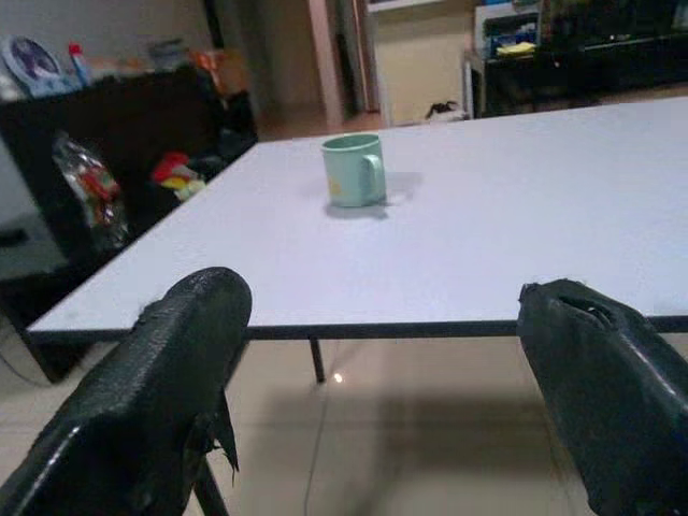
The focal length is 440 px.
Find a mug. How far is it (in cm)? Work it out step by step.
Pixel: (355, 171)
Endpoints: (327, 174), (383, 167)
Span in the image = sqrt((383 - 327)^2 + (174 - 167)^2) = 56 px
Physical span ≈ 7.1 cm
Depth = focal length * physical span / span in the image = 440 * 7.1 / 56 = 55.8 cm
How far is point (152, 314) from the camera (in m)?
0.07
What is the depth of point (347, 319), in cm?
34.6
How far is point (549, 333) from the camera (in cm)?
8.7
